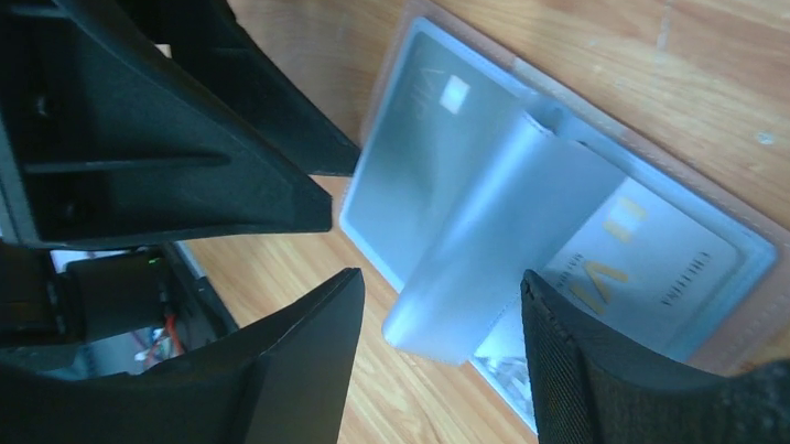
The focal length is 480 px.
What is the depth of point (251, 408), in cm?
7.1
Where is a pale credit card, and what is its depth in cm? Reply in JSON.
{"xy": [640, 268], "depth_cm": 12.8}
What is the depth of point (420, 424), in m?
0.212
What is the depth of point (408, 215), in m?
0.182
